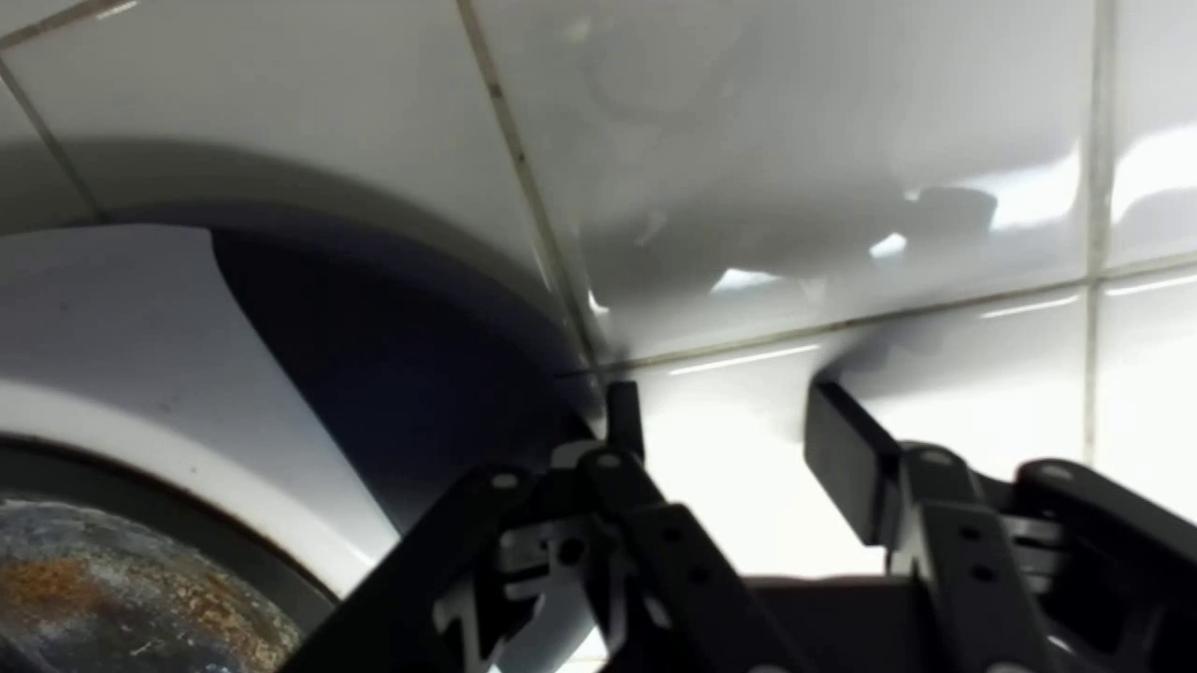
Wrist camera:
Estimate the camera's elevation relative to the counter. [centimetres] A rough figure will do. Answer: The camera is at 14 centimeters.
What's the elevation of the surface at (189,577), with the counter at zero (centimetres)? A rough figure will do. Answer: Its height is 6 centimeters.
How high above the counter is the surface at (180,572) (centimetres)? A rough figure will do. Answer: Its height is 6 centimeters.
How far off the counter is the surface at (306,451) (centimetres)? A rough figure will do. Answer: Its height is 5 centimeters.
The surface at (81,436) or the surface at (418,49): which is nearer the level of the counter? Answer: The surface at (418,49) is lower.
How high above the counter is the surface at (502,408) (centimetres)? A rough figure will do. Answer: It's 2 centimeters up.
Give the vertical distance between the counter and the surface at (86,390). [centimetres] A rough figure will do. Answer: It's 6 centimeters up.
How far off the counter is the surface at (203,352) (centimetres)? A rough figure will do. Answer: Its height is 5 centimeters.
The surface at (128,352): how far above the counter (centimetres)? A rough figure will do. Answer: Its height is 5 centimeters.
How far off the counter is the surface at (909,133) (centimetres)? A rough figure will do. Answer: Its height is 0 centimeters.
